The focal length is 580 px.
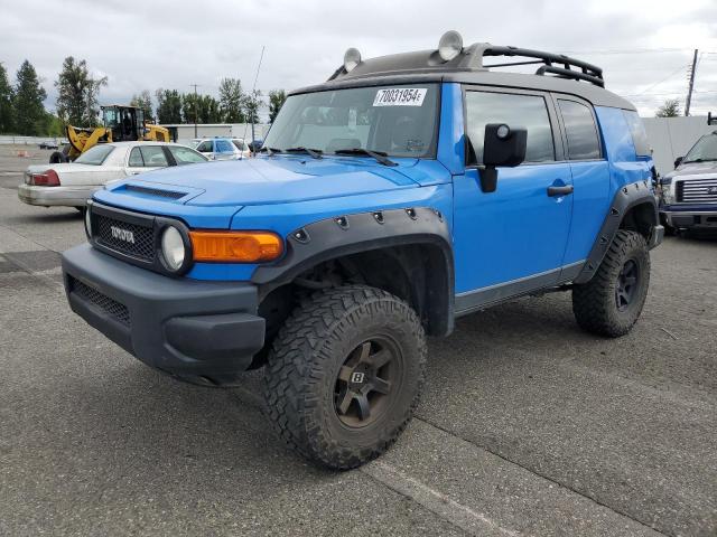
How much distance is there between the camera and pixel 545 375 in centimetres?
398

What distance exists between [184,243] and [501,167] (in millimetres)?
1899

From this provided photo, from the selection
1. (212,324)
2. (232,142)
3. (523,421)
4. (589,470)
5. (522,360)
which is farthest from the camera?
(232,142)

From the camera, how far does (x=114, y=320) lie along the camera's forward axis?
2676 millimetres

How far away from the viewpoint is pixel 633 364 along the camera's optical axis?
4.21 meters

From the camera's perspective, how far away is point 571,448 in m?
3.00

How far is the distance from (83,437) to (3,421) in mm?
556

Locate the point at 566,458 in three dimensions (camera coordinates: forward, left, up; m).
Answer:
(2.90, -1.04, -0.95)

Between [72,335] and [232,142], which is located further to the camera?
[232,142]

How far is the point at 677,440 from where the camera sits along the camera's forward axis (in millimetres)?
3104

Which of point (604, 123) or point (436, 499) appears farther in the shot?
point (604, 123)

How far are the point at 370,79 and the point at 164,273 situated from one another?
6.12ft

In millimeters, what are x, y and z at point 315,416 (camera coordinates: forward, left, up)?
(2547, 190, -655)

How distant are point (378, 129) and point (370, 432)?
1751 millimetres

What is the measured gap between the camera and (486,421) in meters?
3.29

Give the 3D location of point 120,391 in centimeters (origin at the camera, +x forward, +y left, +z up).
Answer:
(362, 150, -77)

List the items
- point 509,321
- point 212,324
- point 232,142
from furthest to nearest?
point 232,142 → point 509,321 → point 212,324

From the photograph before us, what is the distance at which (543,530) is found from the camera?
235 cm

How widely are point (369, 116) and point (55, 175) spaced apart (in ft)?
30.1

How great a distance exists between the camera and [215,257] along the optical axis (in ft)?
7.92

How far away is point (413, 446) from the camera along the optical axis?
3.01 metres

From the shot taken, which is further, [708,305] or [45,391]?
[708,305]

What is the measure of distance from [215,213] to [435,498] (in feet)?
5.16
